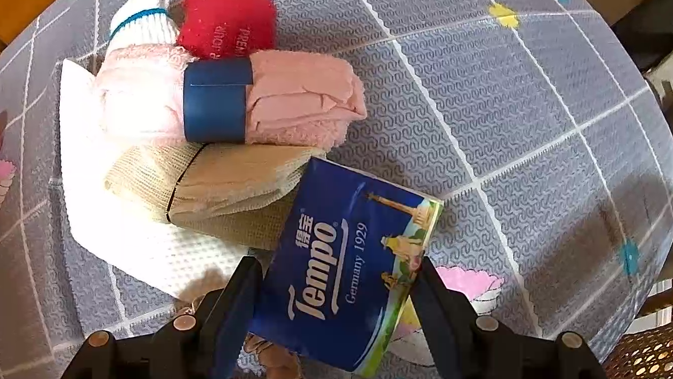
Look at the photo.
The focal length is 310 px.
Can you confirm whether the pink towel located at (303, 99) is wider than 10 centimetres? Answer in JSON. -> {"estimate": false}
Would the blue Tempo tissue pack turn out narrow enough for fingers spreading to 2.4 centimetres? Answer in JSON. -> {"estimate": false}
For the blue Tempo tissue pack, the stationary target, which direction must the beige cloth located at (233, 192) be moved horizontally in the image? Answer in JSON. -> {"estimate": "right"}
To place the pink towel located at (303, 99) at the white cloth located at (183, 262), which direction across the image would it travel, left or right? Answer in JSON. -> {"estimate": "left"}
On the screen, which way vertically is the beige cloth located at (233, 192) from the white cloth located at (183, 262)? Up or down? Answer in JSON. -> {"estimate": "up"}
